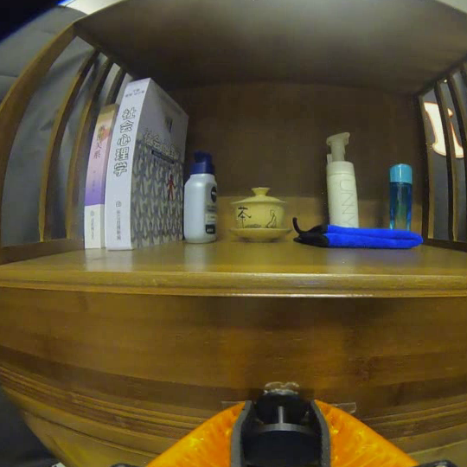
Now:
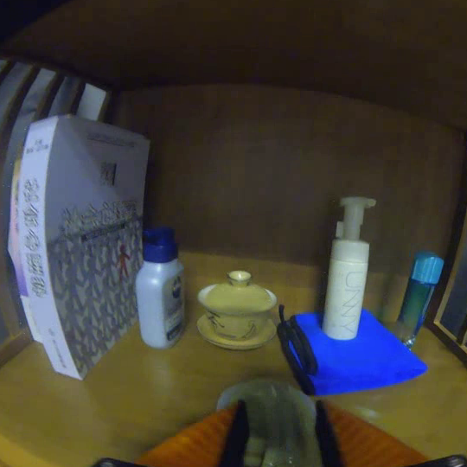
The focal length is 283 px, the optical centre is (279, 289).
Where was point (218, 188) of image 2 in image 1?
[238, 148]
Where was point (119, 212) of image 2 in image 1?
[172, 151]
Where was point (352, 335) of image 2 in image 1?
[354, 226]
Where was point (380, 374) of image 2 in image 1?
[381, 236]
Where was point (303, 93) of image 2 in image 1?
[289, 85]
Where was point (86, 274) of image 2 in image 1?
[150, 175]
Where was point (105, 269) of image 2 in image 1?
[160, 182]
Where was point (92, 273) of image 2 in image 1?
[154, 178]
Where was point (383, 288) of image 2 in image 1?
[376, 213]
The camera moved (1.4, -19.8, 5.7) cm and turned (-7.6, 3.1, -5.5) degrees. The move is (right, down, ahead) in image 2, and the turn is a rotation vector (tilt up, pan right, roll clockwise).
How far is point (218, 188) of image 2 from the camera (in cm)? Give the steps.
Same point in image 1: (238, 148)
Lens distortion: too large to triangulate
Depth ≈ 33.5 cm
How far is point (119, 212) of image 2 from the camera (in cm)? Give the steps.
Same point in image 1: (172, 151)
Lens distortion: too large to triangulate
Depth ≈ 24.7 cm
